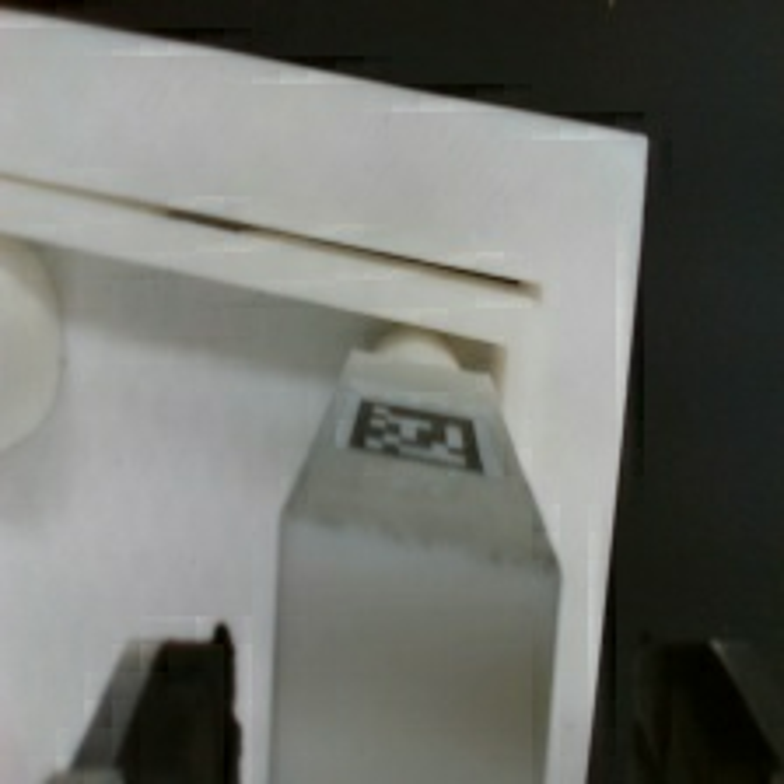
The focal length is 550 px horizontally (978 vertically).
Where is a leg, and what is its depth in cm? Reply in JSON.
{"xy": [414, 579], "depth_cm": 6.2}
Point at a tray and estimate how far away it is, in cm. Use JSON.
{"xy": [211, 421], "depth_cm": 15.3}
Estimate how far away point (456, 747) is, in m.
0.064
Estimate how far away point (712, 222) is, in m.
0.147
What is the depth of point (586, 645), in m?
0.127
